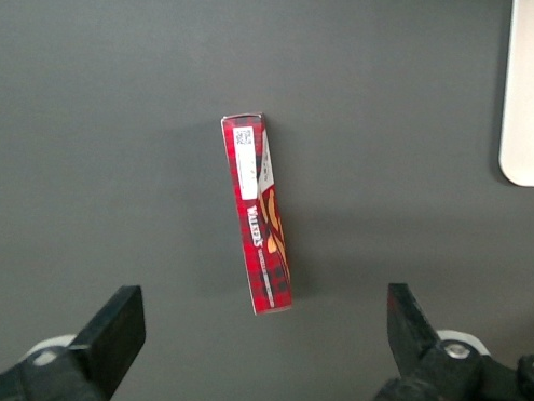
From the camera, how far is the box? (in cm)
Answer: 46.7
How long does the box measure from end to end? (in cm)
Answer: 23.4
